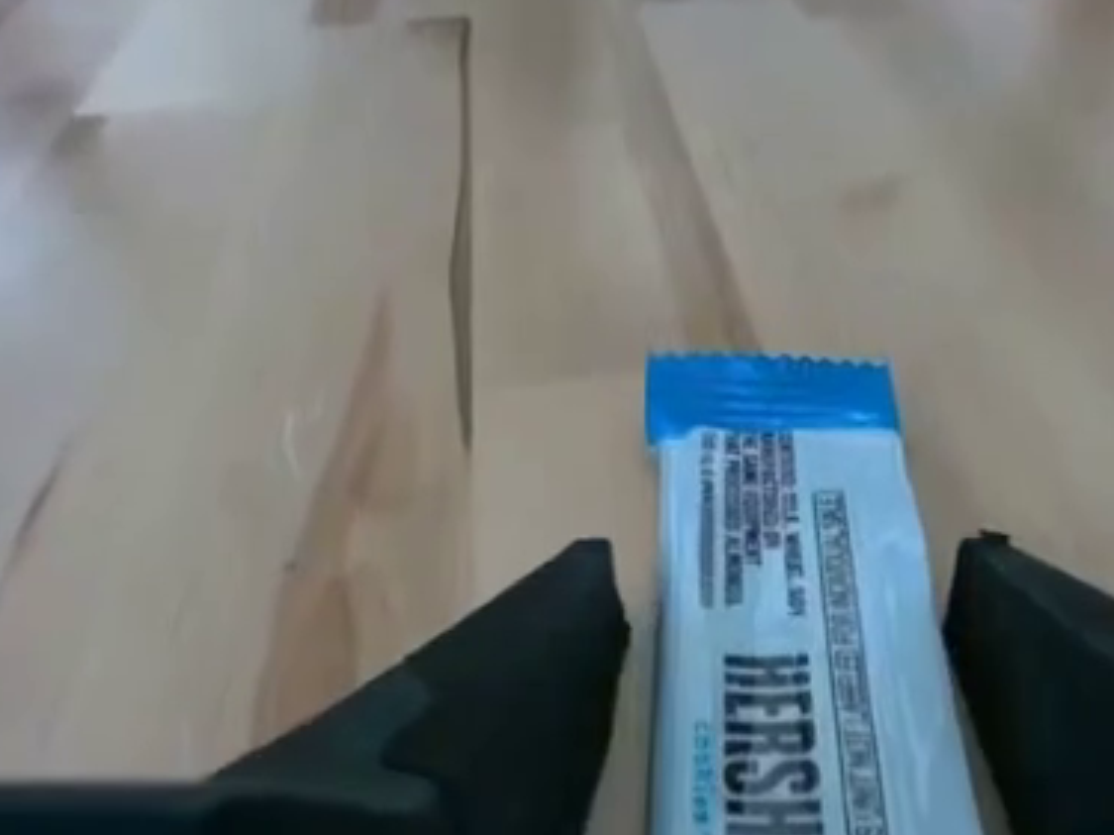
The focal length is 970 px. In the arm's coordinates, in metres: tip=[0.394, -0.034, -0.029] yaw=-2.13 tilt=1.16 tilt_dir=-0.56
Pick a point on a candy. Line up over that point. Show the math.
Candy: pixel (785, 673)
Going straight down, the gripper lands at: (789, 582)
Gap right in the picture ≈ -0.002 m
Gap up in the picture ≈ -0.015 m
Picture right, in the arm's axes = (cos(yaw), sin(yaw)) = (cos(-2.13), sin(-2.13)) = (-0.531, -0.848)
Picture up, in the arm's axes = (-sin(yaw), cos(yaw)) = (0.848, -0.531)
Move = gap right * picture right + gap up * picture up = -0.002 * (-0.531, -0.848) + (-0.015) * (0.848, -0.531) = (-0.012, 0.010) m
Goal = tip + move = (0.394, -0.034) + (-0.012, 0.010) = (0.382, -0.024) m
Length of the move = sqrt((-0.012)^2 + 0.010^2) = 0.016 m
Lined up already (within 0.02 m)? 0.016 < 0.02, so yes
